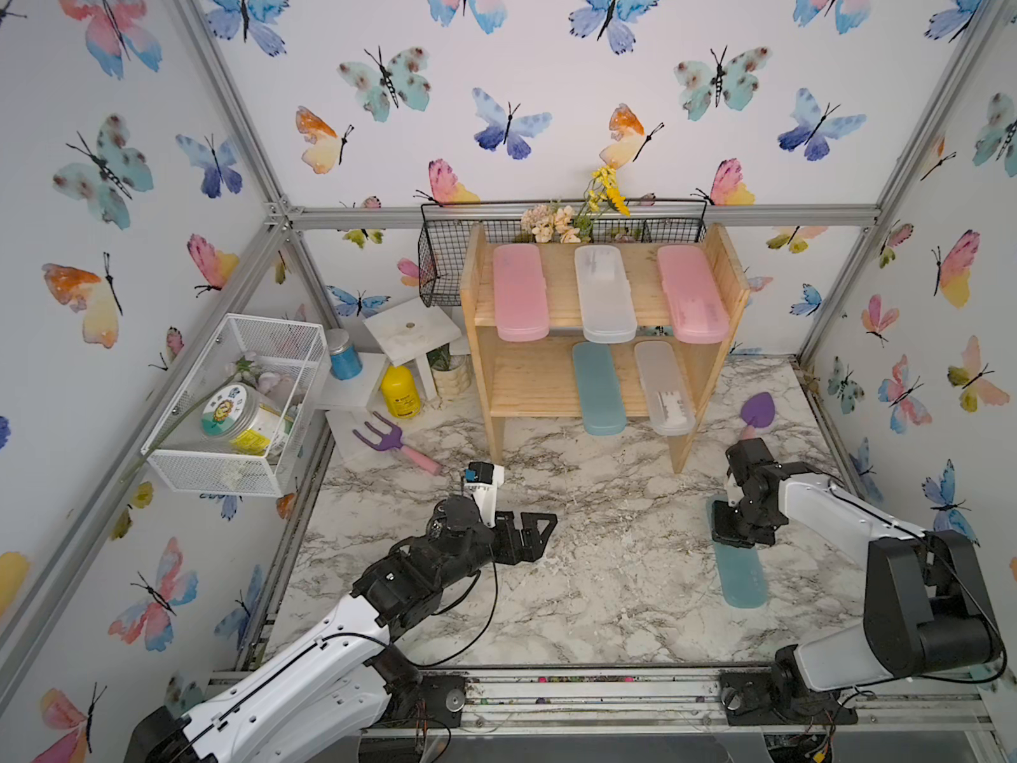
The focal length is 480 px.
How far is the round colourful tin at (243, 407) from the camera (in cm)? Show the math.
Physical span ≈ 6.8 cm
Edges: (243, 383), (243, 431)
Span in pixels = 431 - 383 = 48 px
Distance = focal length · physical span / span in pixels = 480 · 6.8 / 48 = 68.0 cm
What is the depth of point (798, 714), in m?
0.687
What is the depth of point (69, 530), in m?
0.518
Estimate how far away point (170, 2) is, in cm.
69.0
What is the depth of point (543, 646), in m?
0.812
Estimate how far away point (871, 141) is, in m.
0.865
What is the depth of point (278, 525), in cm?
98.6
